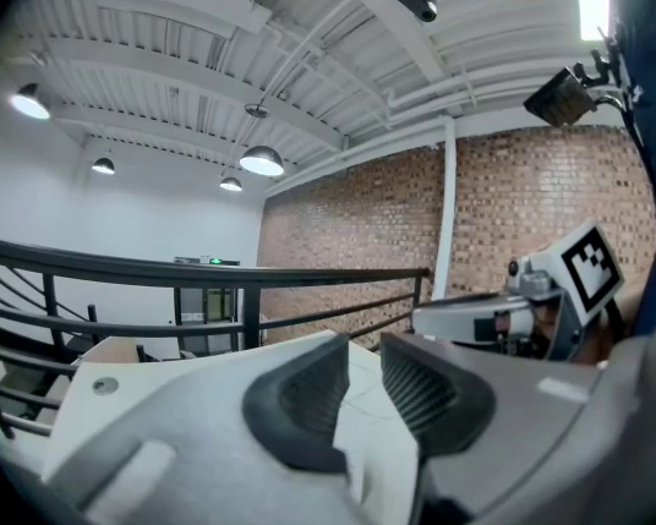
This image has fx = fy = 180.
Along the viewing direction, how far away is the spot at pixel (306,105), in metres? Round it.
Its depth is about 2.02 m.
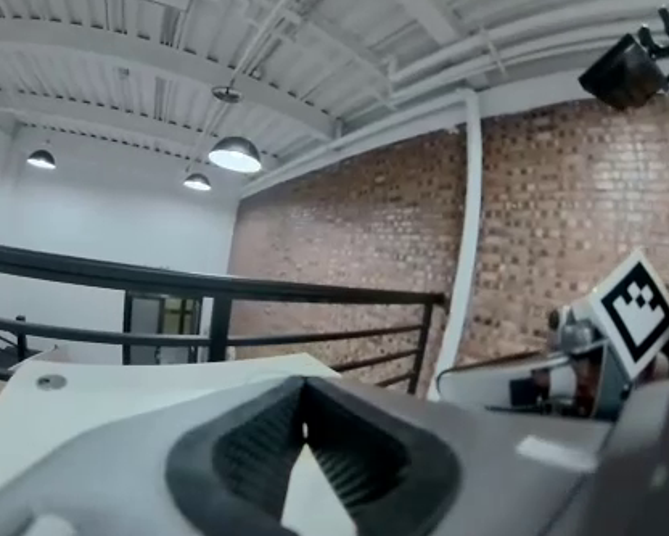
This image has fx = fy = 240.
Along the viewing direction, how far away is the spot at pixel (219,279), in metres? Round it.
Its depth is about 0.73 m.
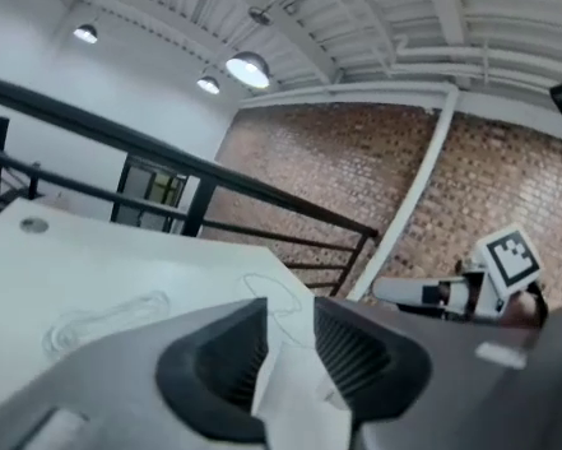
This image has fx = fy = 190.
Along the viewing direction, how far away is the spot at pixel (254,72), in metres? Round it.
Its depth is about 1.58 m.
